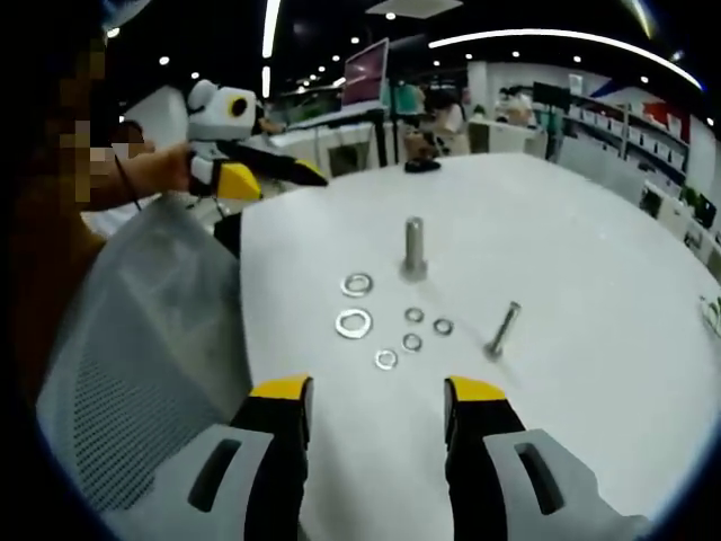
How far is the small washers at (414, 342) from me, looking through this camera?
Approx. 198 millimetres

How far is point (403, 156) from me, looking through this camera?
Approx. 2076 millimetres

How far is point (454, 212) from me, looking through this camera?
Approx. 378 millimetres

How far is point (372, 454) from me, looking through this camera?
Approx. 128 millimetres

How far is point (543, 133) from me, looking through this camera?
Approx. 2156 millimetres

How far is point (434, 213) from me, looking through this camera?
Approx. 380 millimetres

